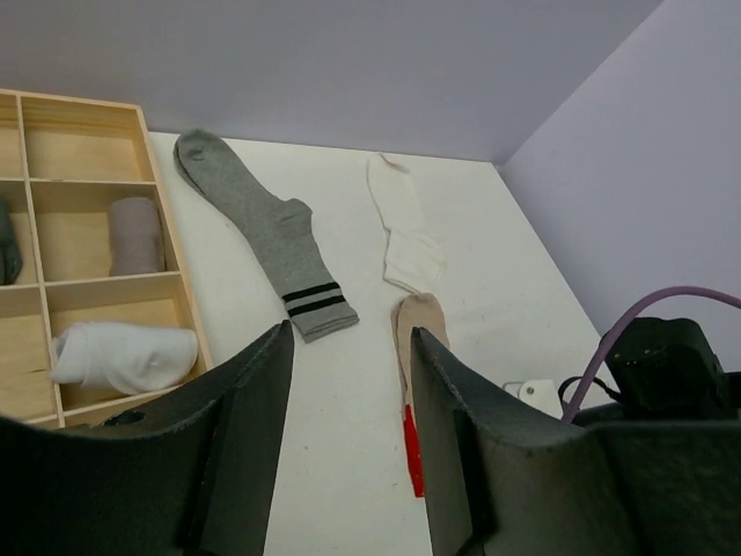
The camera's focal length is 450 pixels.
Operator: If this photo were rotated 90 degrees clockwise, would the rolled white sock at column 122, row 358 end up nearer the bottom or top?
Robot: top
Operator: If the rolled white sock at column 122, row 358 were removed, would the number of items to the left of the gripper, from the camera's view, go down?
Robot: yes
